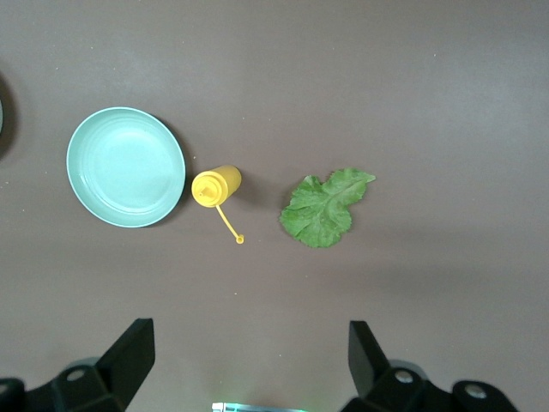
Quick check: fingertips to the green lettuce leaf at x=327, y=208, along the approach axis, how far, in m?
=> 0.397 meters
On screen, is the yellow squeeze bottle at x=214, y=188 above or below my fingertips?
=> Above
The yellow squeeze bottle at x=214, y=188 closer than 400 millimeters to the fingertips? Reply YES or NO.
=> YES
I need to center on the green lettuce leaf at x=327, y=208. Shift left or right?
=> Right
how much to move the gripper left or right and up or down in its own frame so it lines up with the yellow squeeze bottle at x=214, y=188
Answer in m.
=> 0.064 meters to the left, 0.054 meters up
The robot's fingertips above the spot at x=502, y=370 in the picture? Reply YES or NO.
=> YES
